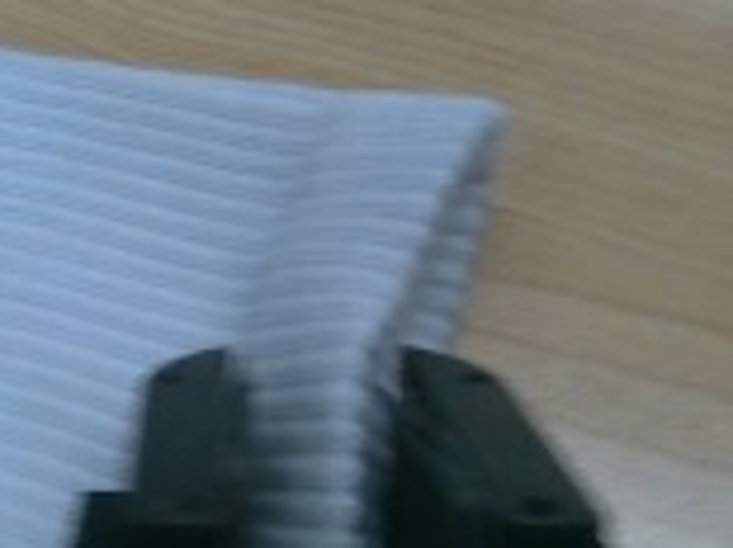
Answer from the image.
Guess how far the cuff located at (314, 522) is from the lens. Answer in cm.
9.2cm

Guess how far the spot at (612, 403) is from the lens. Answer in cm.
12.8cm

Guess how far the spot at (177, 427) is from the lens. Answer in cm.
8.4cm

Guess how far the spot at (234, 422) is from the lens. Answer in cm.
8.7cm

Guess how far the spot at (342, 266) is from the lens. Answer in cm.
10.1cm

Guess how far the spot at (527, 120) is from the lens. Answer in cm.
14.5cm

